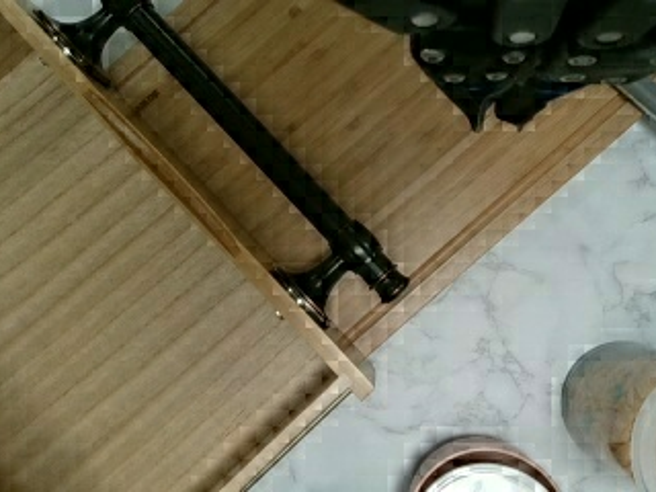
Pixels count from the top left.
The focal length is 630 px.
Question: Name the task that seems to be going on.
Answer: Opening or closing a drawer

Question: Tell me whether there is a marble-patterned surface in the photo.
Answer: Yes, there is a white and gray marble-patterned surface.

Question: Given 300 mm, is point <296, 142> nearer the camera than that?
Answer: no

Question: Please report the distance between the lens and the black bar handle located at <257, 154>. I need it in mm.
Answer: 426 mm

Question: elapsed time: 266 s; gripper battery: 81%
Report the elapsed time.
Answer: 266 s

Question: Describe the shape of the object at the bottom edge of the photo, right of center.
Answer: Round

